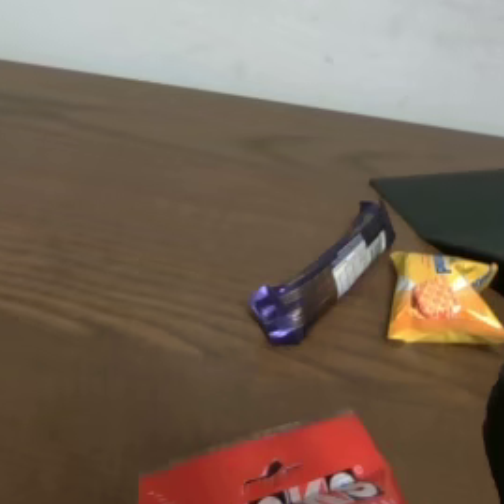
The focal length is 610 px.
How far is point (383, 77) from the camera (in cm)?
60.2
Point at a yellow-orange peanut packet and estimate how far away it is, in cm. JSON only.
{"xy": [443, 311], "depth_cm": 33.5}
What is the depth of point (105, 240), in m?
0.40
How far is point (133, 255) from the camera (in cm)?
38.8
